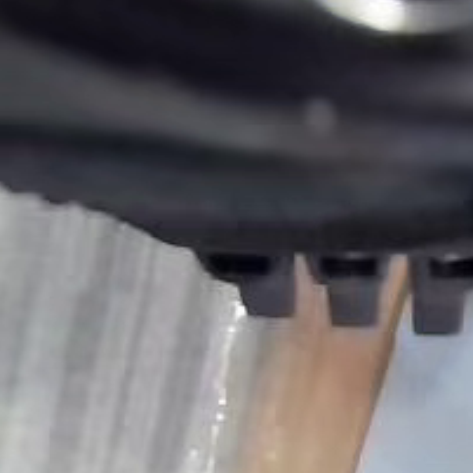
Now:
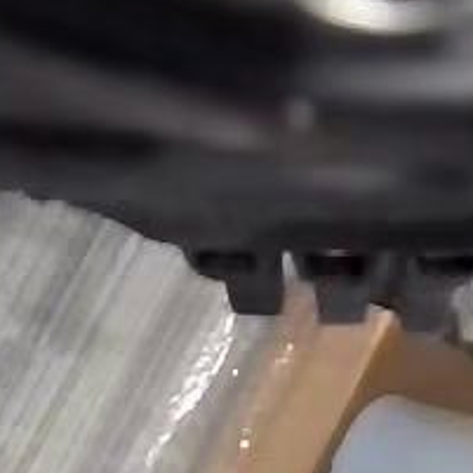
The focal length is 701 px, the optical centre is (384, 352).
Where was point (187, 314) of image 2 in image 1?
hidden
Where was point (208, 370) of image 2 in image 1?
hidden
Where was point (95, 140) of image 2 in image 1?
on the gripper
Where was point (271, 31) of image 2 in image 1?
on the gripper
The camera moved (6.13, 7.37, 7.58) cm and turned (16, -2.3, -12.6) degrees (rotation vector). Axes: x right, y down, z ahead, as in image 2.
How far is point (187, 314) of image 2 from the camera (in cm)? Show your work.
Match in image 1: hidden, so can't triangulate
Depth by eye ≈ 69.7 cm
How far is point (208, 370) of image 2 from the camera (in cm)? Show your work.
Match in image 1: hidden, so can't triangulate
Depth by eye ≈ 72.0 cm
